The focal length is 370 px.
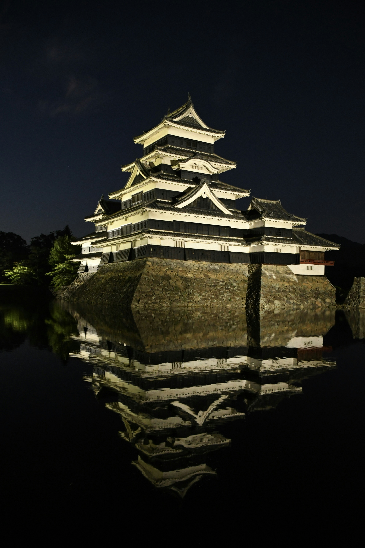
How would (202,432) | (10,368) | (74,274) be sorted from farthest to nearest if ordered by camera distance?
(74,274)
(10,368)
(202,432)

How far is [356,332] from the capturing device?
2023 cm

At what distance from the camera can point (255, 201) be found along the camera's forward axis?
4275cm

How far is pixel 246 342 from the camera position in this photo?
15.9 metres

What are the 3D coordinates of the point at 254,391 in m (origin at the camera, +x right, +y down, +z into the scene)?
(1.71, 2.78, 8.74)

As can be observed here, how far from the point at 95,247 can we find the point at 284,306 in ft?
88.1

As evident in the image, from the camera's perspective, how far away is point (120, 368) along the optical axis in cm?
1075

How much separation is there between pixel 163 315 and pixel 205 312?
4.04 metres

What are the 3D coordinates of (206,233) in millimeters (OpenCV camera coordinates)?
(2432, -4235, 38125)

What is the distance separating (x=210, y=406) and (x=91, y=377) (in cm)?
390

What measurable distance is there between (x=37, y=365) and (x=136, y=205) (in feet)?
92.6

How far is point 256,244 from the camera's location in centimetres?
4069

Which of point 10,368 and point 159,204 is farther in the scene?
point 159,204

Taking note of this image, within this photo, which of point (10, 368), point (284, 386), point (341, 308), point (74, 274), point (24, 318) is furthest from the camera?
point (74, 274)

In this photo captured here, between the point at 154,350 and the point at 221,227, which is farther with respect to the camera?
the point at 221,227

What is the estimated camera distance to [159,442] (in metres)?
5.93

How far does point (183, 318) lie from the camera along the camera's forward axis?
25672mm

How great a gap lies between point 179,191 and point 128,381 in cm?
3129

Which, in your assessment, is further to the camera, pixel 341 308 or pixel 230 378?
pixel 341 308

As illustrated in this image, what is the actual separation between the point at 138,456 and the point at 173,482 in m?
0.87

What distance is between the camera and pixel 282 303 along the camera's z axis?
37.8 metres

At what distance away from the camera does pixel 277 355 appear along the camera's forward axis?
13.0 m

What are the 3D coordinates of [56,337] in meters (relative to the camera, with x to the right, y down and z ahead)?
(-5.93, 2.98, 17.31)
